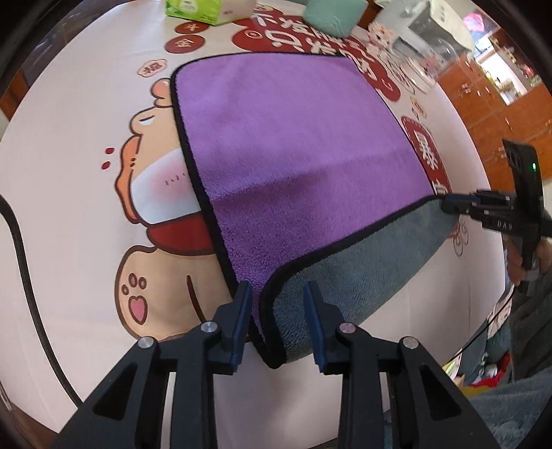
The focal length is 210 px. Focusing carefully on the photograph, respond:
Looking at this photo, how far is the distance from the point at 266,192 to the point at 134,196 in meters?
0.102

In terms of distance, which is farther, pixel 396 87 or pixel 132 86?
pixel 396 87

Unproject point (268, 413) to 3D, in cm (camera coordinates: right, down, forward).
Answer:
(-0.5, 14.3, 12.5)

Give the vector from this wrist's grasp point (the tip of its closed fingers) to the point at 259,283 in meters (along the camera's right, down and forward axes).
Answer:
(-0.010, -0.002, 0.011)

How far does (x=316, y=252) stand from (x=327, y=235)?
0.020 metres

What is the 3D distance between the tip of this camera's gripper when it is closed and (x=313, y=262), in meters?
0.037

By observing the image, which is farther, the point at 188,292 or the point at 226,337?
the point at 188,292

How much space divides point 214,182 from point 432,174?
12.40 inches

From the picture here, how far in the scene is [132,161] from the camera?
135 millimetres

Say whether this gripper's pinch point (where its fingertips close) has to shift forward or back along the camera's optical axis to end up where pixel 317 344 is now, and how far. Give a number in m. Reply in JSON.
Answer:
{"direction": "back", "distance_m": 0.053}

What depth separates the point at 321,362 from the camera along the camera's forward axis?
2.65 inches

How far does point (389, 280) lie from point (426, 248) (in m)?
0.072

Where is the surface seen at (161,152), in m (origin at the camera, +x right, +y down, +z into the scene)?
(-0.090, -0.065, 0.144)

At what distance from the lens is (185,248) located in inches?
5.38

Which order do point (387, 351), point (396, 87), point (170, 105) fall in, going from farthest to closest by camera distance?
point (396, 87) > point (170, 105) > point (387, 351)

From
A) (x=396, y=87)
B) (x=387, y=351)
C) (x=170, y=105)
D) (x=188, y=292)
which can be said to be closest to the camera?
(x=387, y=351)

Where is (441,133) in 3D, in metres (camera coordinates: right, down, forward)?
(0.369, -0.222, 0.321)

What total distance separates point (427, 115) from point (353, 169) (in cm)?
34.5

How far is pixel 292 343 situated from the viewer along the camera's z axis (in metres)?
0.111

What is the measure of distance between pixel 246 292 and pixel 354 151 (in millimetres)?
178

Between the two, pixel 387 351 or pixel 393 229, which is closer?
pixel 387 351

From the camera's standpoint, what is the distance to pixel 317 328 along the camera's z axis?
0.081m

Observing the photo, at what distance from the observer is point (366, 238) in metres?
0.171

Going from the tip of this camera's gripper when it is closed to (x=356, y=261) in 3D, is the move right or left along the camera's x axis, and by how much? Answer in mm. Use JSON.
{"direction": "right", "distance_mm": 64}

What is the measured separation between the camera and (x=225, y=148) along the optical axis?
0.155m

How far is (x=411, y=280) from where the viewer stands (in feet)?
0.634

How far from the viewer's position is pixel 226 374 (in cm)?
6.6
